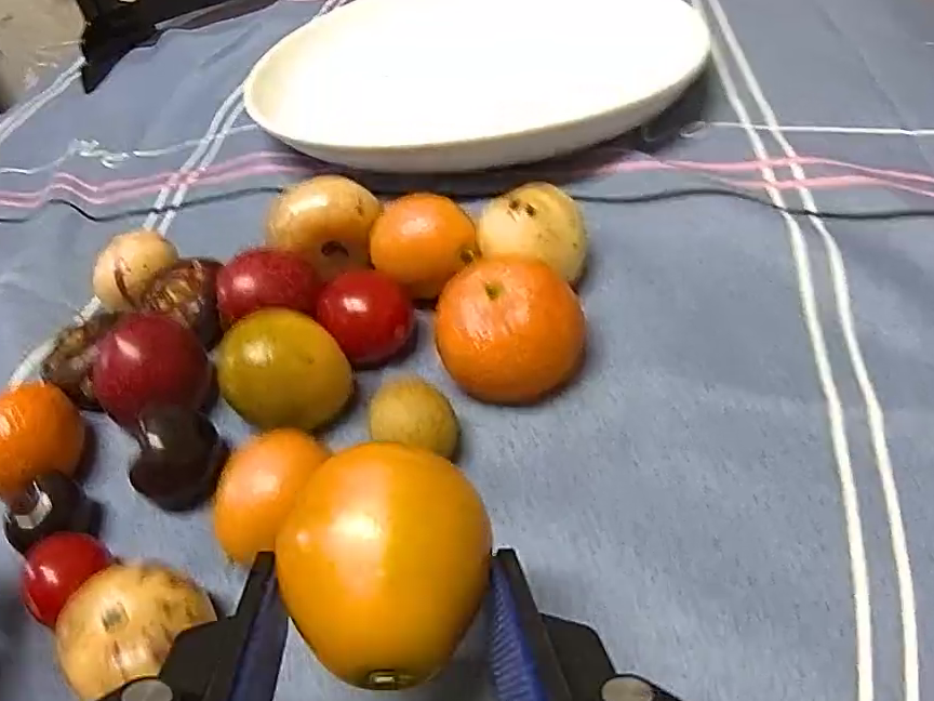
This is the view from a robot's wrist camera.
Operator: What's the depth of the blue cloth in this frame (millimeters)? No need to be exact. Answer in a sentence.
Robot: The estimated depth of the blue cloth from the camera is 142 mm.
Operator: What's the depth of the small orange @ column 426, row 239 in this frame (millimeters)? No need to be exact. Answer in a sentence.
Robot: The estimated depth of the small orange @ column 426, row 239 from the camera is 222 mm.
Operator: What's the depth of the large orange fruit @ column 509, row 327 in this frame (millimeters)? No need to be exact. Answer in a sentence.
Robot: The estimated depth of the large orange fruit @ column 509, row 327 from the camera is 184 mm.
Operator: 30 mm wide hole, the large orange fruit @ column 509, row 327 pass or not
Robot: no
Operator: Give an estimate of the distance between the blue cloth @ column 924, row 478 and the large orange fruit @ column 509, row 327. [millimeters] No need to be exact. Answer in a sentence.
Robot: The vector from the blue cloth @ column 924, row 478 to the large orange fruit @ column 509, row 327 has a length of 131 mm.
